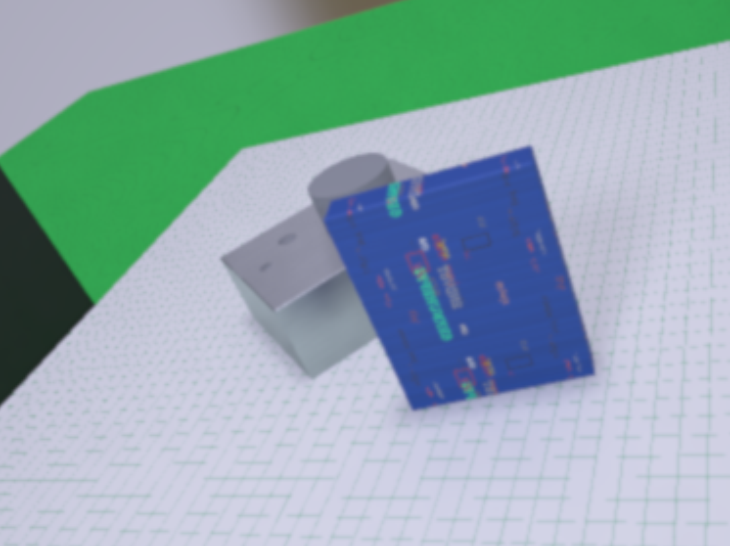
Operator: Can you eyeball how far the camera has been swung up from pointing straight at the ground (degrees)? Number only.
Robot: 62
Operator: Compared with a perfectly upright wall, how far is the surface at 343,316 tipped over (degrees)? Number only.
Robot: 0
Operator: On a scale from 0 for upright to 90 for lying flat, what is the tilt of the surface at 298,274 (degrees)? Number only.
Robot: 90
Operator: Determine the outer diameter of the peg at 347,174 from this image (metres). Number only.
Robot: 0.04
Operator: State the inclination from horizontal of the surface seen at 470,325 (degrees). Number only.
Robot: 90
